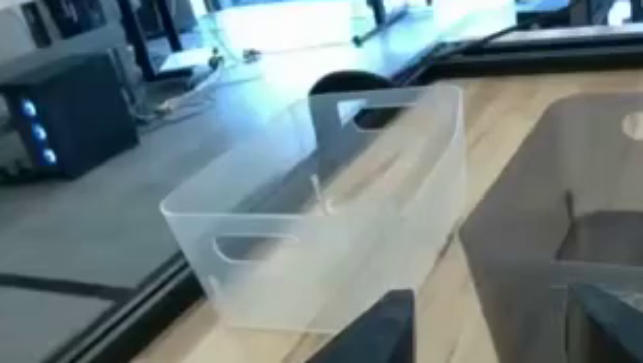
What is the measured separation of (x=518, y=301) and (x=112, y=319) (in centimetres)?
25.9

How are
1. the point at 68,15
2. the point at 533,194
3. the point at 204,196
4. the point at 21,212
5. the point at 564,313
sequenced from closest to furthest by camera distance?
the point at 564,313 → the point at 533,194 → the point at 204,196 → the point at 21,212 → the point at 68,15

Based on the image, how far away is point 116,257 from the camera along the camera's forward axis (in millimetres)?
2464

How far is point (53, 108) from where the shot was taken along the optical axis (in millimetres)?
3264

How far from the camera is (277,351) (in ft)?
1.262

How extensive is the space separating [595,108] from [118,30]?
12.054ft

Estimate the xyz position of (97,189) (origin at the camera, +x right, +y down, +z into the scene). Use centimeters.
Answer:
(-97.2, 4.0, 316.7)

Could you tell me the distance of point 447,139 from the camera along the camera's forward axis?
1.667 feet

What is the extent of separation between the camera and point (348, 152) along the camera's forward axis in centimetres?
55.3

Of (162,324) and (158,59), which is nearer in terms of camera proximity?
(162,324)

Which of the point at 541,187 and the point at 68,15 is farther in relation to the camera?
the point at 68,15

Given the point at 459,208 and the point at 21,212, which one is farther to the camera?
the point at 21,212

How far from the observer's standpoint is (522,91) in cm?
69.1

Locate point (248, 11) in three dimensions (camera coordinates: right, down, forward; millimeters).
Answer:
(-457, -1097, 4539)

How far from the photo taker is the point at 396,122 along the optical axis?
1.717 feet

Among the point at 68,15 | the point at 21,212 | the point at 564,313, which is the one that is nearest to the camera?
the point at 564,313

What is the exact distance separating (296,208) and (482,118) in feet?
0.735

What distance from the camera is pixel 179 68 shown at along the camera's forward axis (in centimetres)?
403.2

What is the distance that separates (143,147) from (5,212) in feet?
2.307

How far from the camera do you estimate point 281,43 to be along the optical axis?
4.058 metres

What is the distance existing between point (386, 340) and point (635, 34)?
0.747 meters

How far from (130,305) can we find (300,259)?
0.136 m

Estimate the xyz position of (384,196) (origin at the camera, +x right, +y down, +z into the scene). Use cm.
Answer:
(5.0, 1.1, 52.5)
